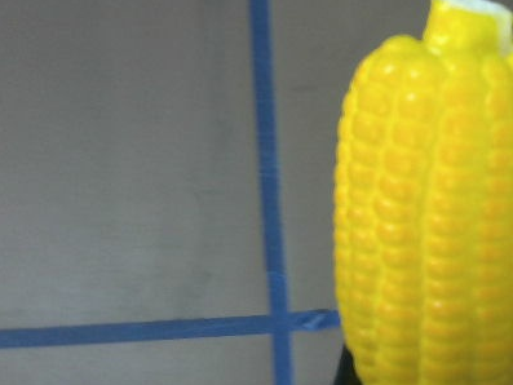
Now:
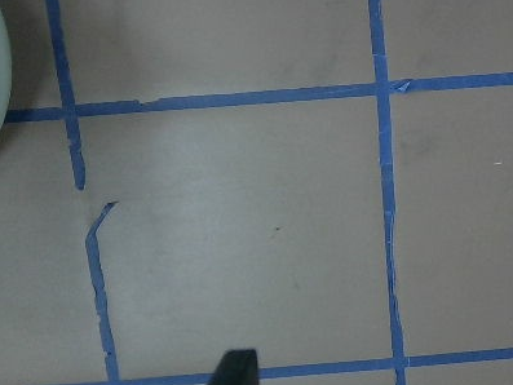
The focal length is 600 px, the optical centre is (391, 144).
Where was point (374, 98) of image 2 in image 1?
[267, 338]
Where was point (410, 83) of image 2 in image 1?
[323, 317]
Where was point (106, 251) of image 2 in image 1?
out of view
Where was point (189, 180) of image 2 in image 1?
out of view
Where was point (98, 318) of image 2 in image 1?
out of view
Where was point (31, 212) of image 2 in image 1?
out of view
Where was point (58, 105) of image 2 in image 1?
out of view
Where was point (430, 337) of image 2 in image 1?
out of view
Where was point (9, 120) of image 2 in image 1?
out of view
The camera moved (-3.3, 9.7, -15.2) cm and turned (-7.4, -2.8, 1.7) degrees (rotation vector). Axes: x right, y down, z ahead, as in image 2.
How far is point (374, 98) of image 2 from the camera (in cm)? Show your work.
Same point in image 1: (267, 338)
Lens distortion: small
Without the rotation = (267, 338) rotated by (7.4, 2.8, -1.7) degrees = (305, 257)
Disparity in y = 257 - 98 = 159 px
Pixels from centre = 257 - 144 = 113 px
Depth = (focal length · move down - pixels from centre · move ahead) / disparity = (600 · 9.7 - 113 · (-15.2)) / 159 = (5820 - (-1717.6)) / 159 = 7537.6 / 159 = 47.4 cm
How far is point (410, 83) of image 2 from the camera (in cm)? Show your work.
Same point in image 1: (323, 317)
Lens distortion: small
Without the rotation = (323, 317) rotated by (7.4, 2.8, -1.7) degrees = (358, 237)
Disparity in y = 237 - 83 = 154 px
Pixels from centre = 237 - 144 = 93 px
Depth = (focal length · move down - pixels from centre · move ahead) / disparity = (600 · 9.7 - 93 · (-15.2)) / 154 = (5820 - (-1413.6)) / 154 = 7233.6 / 154 = 47.0 cm
